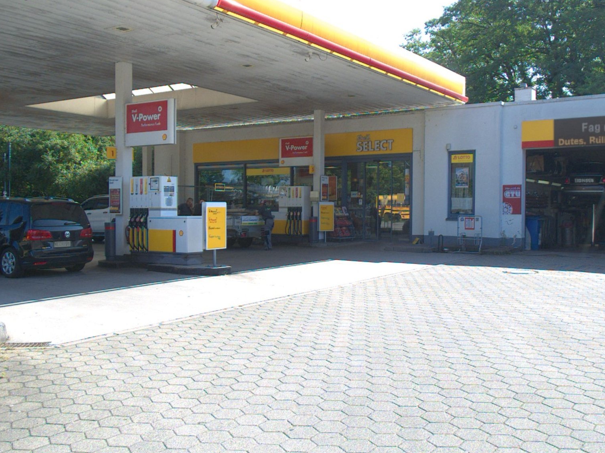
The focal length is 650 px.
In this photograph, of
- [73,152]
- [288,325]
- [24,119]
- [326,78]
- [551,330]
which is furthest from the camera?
[73,152]

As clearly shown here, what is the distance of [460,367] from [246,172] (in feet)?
69.3

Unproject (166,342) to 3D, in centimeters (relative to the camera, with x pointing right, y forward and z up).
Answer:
(-157, 755, -128)

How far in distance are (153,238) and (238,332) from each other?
7663 millimetres

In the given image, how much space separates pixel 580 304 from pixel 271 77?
34.2 ft

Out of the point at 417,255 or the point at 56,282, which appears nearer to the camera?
the point at 56,282

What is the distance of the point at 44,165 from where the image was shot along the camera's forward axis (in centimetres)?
3499

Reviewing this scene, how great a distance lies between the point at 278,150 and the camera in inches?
1012

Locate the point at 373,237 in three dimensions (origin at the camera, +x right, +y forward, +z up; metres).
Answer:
(2.91, 26.43, -0.44)

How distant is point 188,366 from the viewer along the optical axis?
6.59m

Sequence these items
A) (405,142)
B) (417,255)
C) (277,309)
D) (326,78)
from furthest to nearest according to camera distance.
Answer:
(405,142), (417,255), (326,78), (277,309)

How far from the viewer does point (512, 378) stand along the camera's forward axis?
5921 millimetres

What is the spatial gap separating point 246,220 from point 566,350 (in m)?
15.1

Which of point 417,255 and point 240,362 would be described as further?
point 417,255

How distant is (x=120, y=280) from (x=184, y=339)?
5841mm

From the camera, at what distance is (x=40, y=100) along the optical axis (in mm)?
21635

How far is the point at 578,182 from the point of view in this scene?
70.6 feet

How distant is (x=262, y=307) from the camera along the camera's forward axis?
9960 mm

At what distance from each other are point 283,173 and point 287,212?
7.97ft

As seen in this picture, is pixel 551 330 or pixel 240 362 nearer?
pixel 240 362

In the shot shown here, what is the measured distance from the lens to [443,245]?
20.8 metres

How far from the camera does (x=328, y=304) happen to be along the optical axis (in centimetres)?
1016

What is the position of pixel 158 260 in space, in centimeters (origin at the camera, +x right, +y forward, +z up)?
(-335, 1516, -77)
